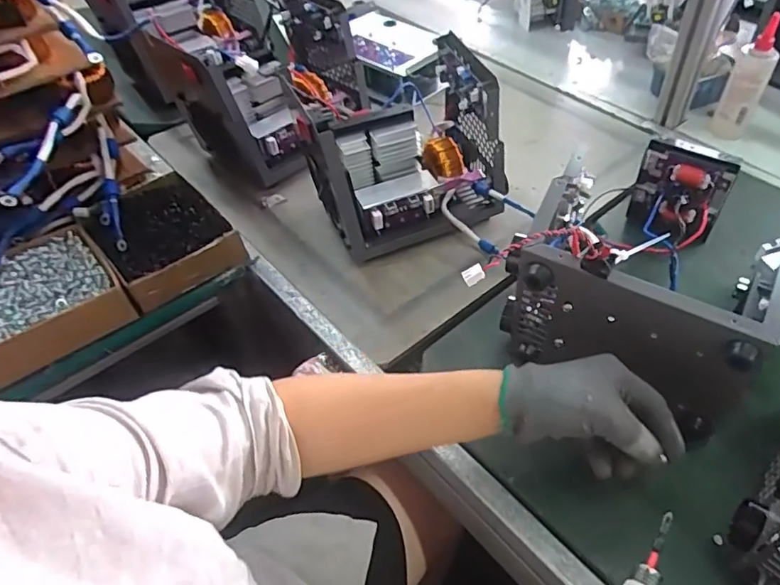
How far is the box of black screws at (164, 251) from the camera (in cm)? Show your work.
Edge pixels: (122, 286), (229, 222)
Physical size ≈ 15.1 cm
Size in the image = √((229 - 122)² + (286 - 222)²) = 125 px
Focal length ≈ 530 px
Depth = focal length × physical size / size in the image = 530 × 15.1 / 125 = 64.0 cm
